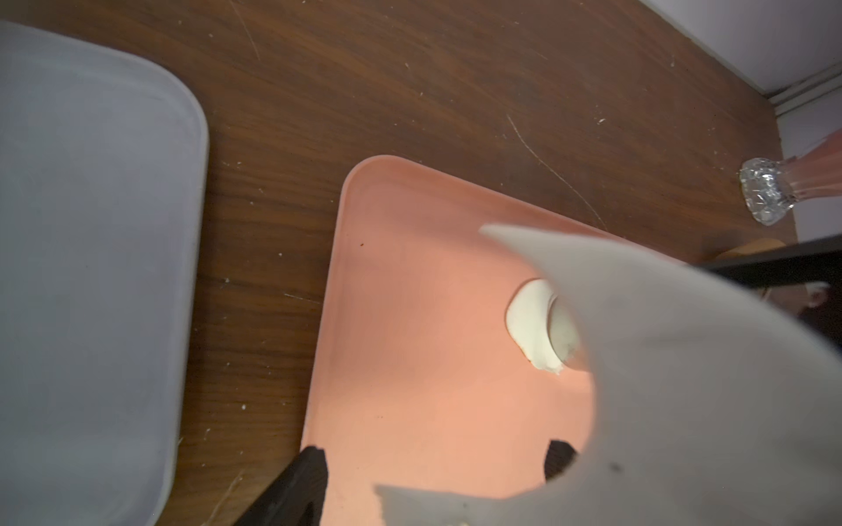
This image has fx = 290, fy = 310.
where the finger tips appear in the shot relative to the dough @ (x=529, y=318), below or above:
below
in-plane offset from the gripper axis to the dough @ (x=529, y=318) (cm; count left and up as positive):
(-8.7, -4.4)
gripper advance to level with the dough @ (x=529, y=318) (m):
0.135
